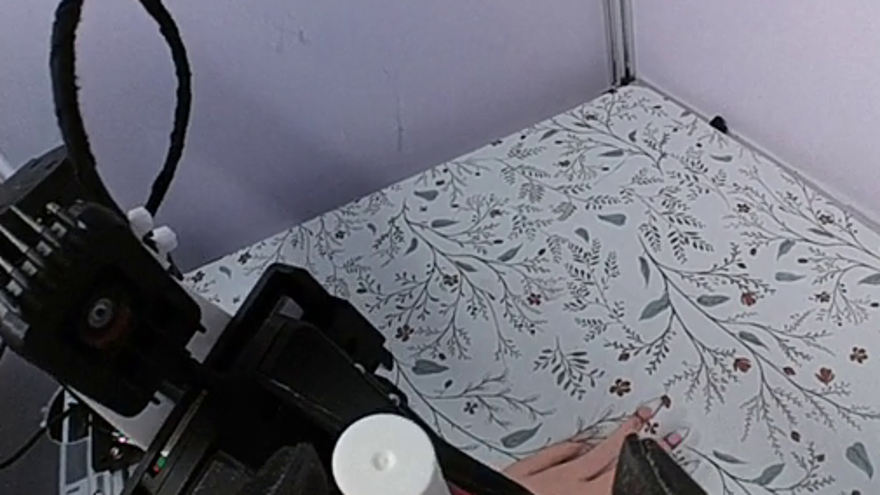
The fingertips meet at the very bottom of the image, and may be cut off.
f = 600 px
Query: How far above or below the gripper's pointing line does the white cap @ (382, 461) sit in the in-hand camera? I need it in mm.
Result: up: 17 mm
Query: How far do the fingertips need to slide left or right to match up with the white cap @ (382, 461)? I need it in mm.
Result: left: 12 mm
Query: How far off is the white cap @ (382, 461) from whoever took this picture? I need it in mm.
Result: ~77 mm
